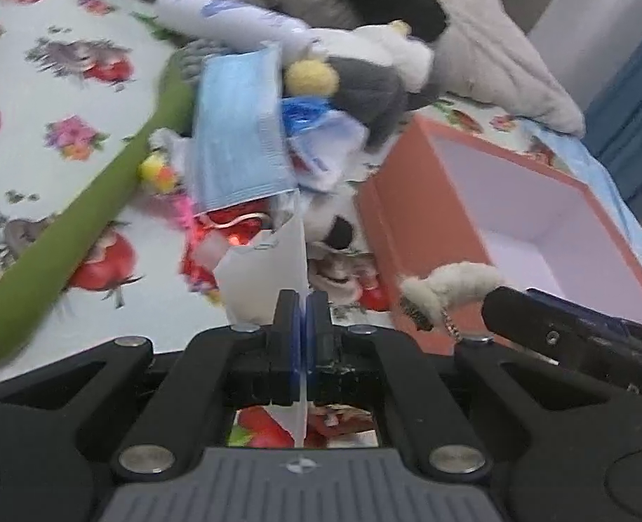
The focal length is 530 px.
> Give me the depth of the fruit-print sheet @ x=38, y=92. (Unit: m) Digits only.
0.435
> Give me the depth of point x=640, y=153. (Unit: m) Digits only.
2.262
> Give me the depth of the green plush @ x=81, y=225. (Unit: m) Digits only.
0.351
> Give me the depth of the orange box @ x=410, y=190. (Unit: m) Digits only.
0.495
> Give me the depth of the grey-and-white toy @ x=368, y=78. (Unit: m) Digits only.
0.570
> Give me the depth of the white bottle @ x=228, y=15. (Unit: m) Digits only.
0.549
> please estimate depth for point x=379, y=286
(Unit: m) Digits only.
0.506
> what's the real distance the white bottle @ x=228, y=15 to point x=553, y=121
(Unit: m) Digits only.
0.869
